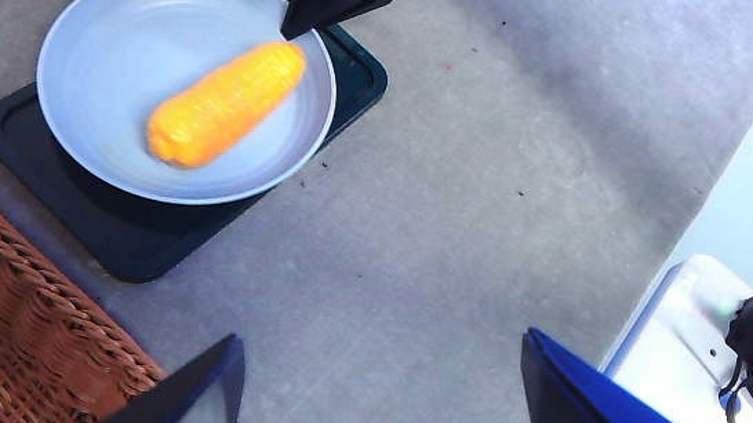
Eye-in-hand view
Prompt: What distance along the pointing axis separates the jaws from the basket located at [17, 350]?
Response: 0.204 meters ahead.

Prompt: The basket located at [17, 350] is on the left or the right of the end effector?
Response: Left for the basket located at [17, 350].

